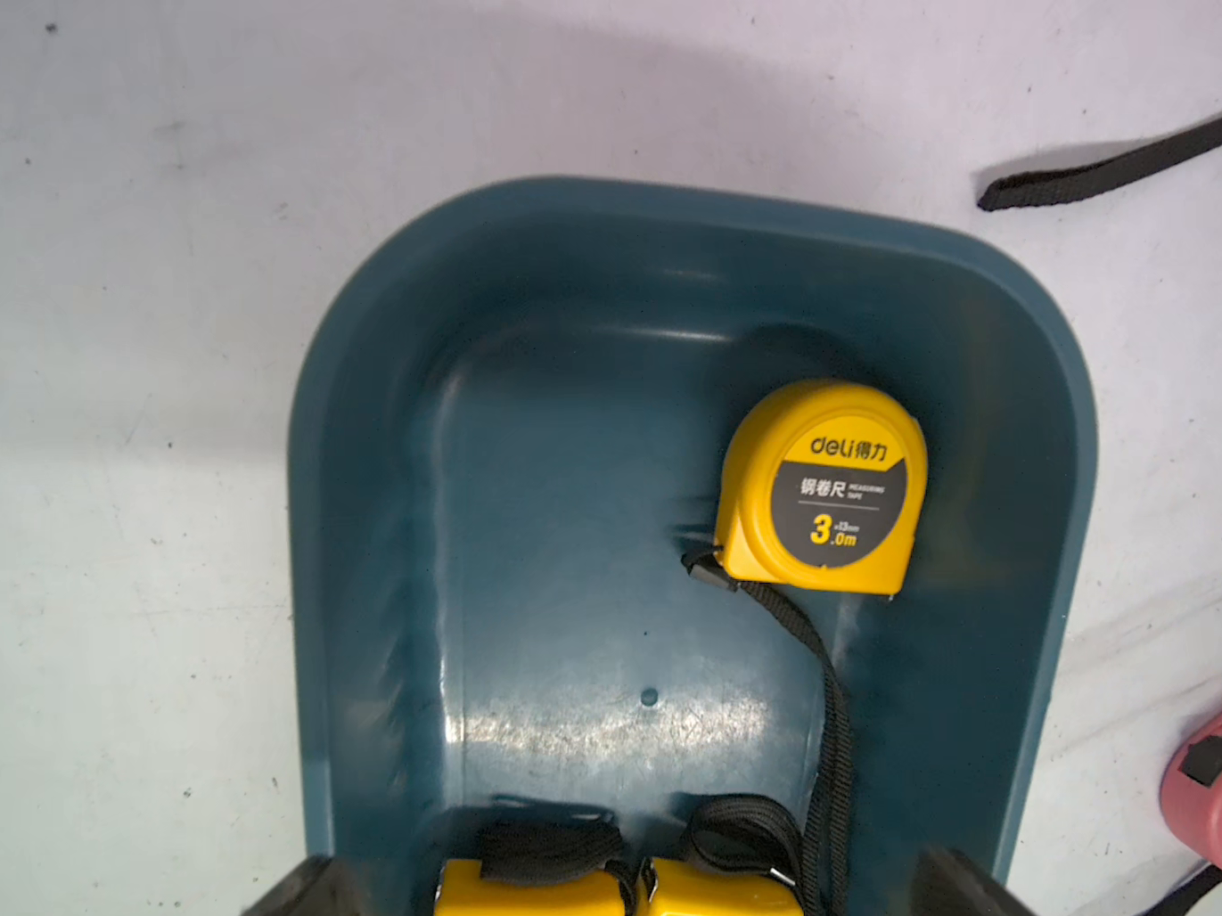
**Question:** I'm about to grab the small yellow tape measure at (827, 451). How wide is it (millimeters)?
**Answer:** My estimate is 55 millimeters.

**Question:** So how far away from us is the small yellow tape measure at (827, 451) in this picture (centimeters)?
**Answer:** Roughly 15.5 centimeters.

